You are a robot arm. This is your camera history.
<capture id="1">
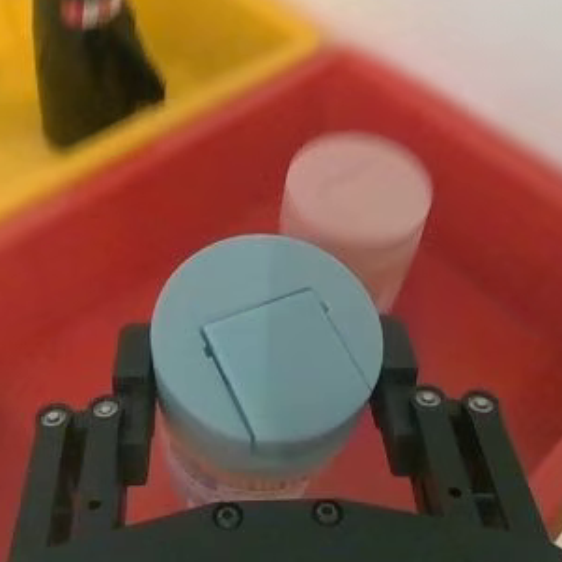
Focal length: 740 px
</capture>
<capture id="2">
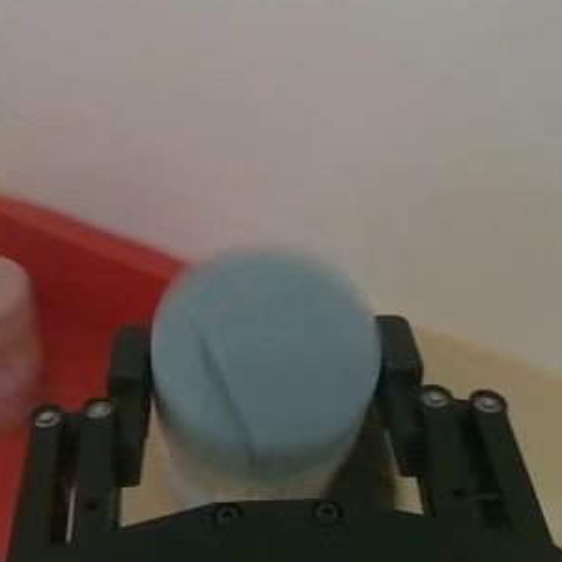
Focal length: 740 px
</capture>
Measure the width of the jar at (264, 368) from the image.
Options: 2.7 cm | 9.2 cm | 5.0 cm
5.0 cm
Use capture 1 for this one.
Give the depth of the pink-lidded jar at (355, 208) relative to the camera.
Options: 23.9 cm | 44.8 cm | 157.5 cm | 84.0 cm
23.9 cm
